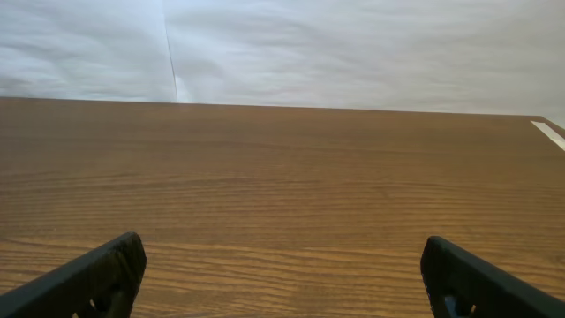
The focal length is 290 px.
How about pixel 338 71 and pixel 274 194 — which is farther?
pixel 338 71

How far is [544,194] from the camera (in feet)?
1.328

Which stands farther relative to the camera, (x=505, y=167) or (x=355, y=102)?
(x=355, y=102)

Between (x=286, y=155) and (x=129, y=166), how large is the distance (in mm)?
239

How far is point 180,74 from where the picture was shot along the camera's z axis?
60.2 centimetres

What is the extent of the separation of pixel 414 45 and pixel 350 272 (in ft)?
1.562

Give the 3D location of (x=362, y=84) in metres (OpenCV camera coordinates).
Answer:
(0.171, -0.164, 0.608)

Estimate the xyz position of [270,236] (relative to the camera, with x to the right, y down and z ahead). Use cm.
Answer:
(-1.2, 8.4, 32.6)

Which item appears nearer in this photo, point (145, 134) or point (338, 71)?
point (145, 134)

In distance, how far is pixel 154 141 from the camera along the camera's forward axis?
0.495 m

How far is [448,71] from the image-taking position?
23.26 inches

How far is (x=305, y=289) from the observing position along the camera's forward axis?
272 mm

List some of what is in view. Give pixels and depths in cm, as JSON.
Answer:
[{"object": "wooden table", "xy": [282, 159], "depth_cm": 45.8}]

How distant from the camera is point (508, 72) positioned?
0.592m

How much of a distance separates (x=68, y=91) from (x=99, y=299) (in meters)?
0.716

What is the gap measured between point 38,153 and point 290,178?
400 mm

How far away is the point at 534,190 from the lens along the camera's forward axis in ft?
1.357

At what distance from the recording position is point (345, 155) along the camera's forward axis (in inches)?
18.68
